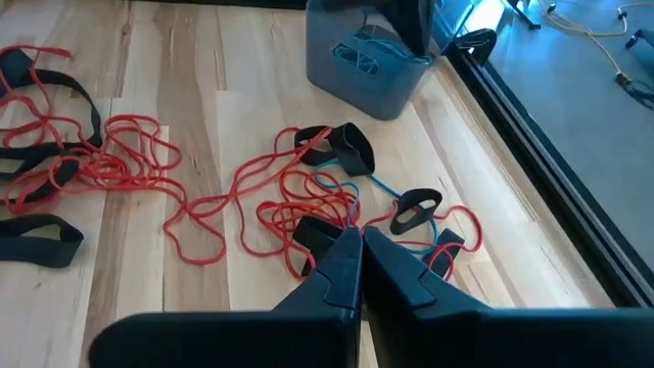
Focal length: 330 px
The distance between the lens and the spot at pixel (176, 66) is 36 centimetres.
The distance separating the spot at pixel (267, 238) and the spot at pixel (606, 189) is roughly 203 centimetres.
Between the spot at pixel (580, 34) and the spot at pixel (181, 299), the one closer to the camera is the spot at pixel (181, 299).
Relative to the camera, the spot at pixel (267, 238) sits at a depth of 26 centimetres.
